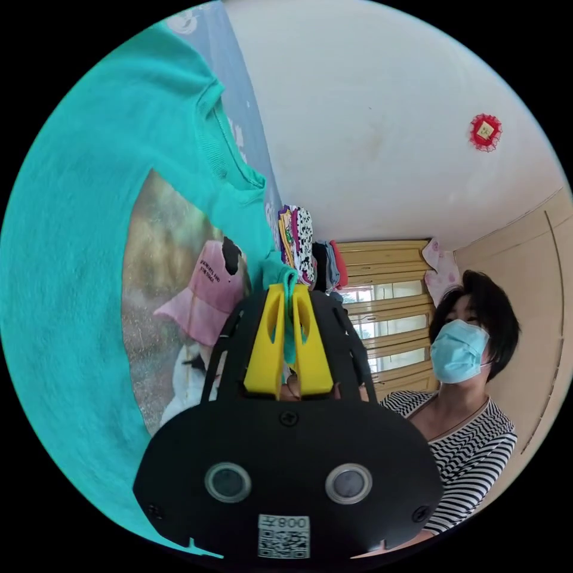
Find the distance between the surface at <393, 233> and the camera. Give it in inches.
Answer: Maybe 85.3 in.
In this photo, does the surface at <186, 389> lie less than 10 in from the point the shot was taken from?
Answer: Yes
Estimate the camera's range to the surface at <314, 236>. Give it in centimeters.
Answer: 220.1 cm or so.
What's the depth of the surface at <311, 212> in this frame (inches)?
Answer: I'd say 64.4 in.
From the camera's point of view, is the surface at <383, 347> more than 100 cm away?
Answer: Yes
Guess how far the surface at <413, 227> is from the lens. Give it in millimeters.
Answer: It's 1928 mm away.
